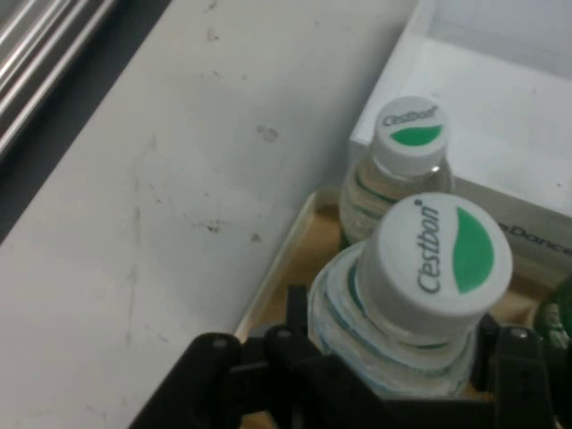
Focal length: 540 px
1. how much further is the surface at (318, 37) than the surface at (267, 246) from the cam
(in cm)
roughly 8.2 centimeters
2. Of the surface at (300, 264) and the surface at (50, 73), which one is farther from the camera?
the surface at (50, 73)
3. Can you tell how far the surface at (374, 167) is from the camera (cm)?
roughly 25.6 centimeters
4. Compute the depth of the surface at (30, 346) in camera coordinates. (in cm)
roughly 40.2 centimeters
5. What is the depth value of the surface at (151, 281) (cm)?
roughly 41.5 centimeters
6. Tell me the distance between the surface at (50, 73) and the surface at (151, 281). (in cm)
roughly 23.1 centimeters
